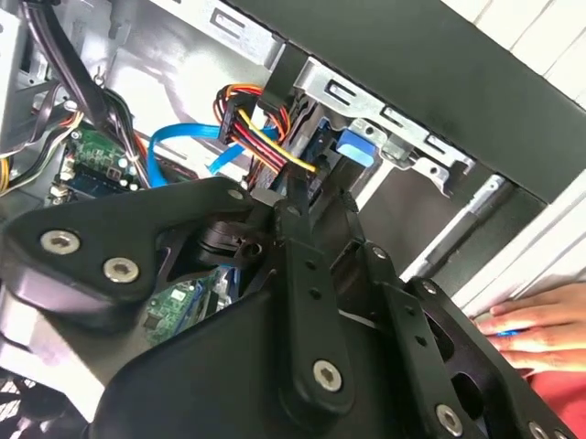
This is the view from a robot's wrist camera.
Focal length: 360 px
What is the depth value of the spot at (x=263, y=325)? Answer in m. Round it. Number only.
0.08
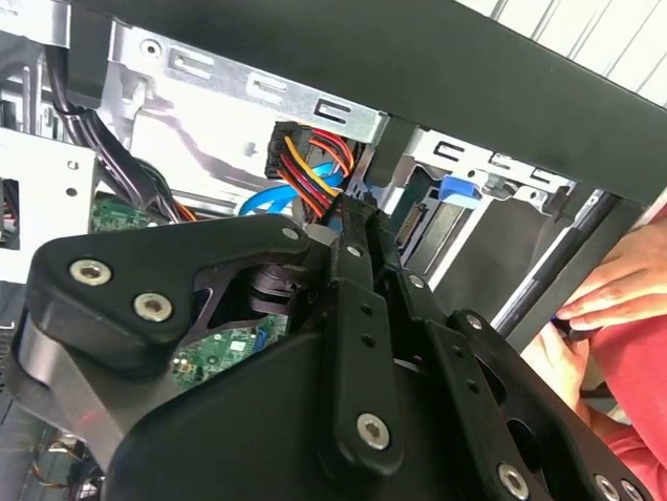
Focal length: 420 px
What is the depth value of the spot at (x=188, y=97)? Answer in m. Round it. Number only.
0.28
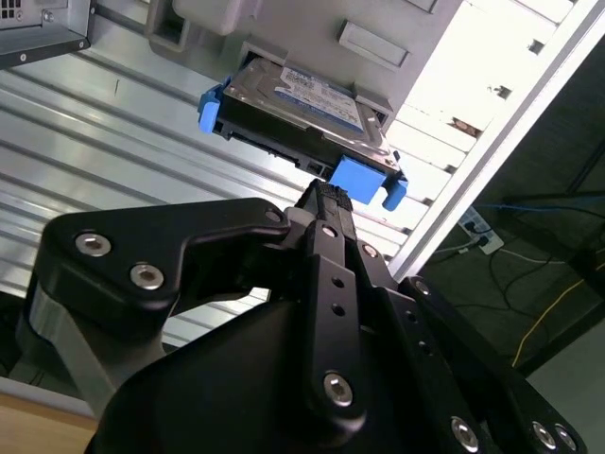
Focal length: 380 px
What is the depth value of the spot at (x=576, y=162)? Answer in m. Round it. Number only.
1.18
